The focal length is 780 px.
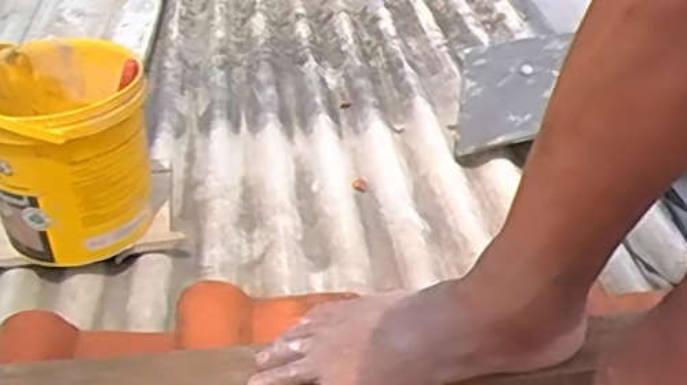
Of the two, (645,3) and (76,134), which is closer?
(645,3)

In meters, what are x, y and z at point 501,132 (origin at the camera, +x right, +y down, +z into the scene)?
(0.206, -0.078, 1.029)

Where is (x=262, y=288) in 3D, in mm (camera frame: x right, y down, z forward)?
(-88, 104, 851)

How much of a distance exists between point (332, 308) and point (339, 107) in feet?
1.890

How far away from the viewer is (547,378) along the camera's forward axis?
2.023ft

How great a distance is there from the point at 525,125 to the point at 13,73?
61.9 cm

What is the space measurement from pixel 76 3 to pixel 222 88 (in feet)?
1.200

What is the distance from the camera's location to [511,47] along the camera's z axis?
4.011 feet

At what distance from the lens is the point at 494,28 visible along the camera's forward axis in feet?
4.572

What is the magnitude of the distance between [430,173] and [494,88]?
7.50 inches

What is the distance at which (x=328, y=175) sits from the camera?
102.7cm

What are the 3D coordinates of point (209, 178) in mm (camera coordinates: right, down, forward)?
(-169, -18, 985)

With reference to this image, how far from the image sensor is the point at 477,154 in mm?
1042

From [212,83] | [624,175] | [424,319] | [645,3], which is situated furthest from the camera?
[212,83]

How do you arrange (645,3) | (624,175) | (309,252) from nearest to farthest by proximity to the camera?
1. (645,3)
2. (624,175)
3. (309,252)

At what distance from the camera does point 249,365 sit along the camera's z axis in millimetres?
611

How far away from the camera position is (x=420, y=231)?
929mm

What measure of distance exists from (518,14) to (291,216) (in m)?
0.697

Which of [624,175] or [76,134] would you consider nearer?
[624,175]

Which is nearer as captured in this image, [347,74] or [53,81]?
[53,81]

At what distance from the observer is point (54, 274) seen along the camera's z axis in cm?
84.2

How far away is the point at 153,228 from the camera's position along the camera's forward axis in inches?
35.23

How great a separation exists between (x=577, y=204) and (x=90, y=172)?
1.582 feet
